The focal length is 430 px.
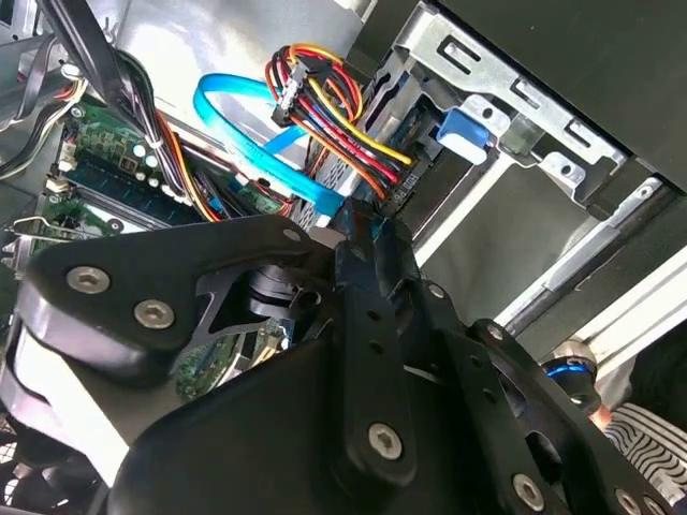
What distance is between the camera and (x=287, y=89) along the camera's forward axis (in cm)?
14.3

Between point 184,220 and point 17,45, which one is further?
point 184,220

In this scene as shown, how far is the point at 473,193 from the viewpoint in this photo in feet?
0.50

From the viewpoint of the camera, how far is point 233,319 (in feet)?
0.33

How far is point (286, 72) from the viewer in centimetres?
14.6

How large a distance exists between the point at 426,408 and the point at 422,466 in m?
0.01

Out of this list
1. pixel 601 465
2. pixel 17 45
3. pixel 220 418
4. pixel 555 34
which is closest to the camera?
pixel 220 418

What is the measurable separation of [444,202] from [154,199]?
21.3 centimetres

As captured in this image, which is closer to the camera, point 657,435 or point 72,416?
point 72,416

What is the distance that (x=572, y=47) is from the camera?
0.352 feet

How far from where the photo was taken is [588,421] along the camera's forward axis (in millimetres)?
95

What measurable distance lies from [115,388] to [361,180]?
0.12 meters

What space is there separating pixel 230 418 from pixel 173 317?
0.066 feet

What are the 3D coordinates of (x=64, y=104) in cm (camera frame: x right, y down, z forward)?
(-16.9, -9.2, 25.7)

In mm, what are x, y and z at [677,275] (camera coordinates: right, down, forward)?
(297, 17, 371)

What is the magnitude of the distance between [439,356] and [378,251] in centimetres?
5.2

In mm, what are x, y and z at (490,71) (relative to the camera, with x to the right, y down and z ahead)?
(41, -50, 115)

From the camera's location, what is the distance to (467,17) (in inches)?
4.06

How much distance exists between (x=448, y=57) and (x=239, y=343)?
253mm

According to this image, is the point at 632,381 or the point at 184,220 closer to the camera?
the point at 184,220

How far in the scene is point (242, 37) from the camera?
0.26 metres

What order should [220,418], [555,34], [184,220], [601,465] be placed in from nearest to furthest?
1. [220,418]
2. [601,465]
3. [555,34]
4. [184,220]

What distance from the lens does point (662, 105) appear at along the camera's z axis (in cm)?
11.6
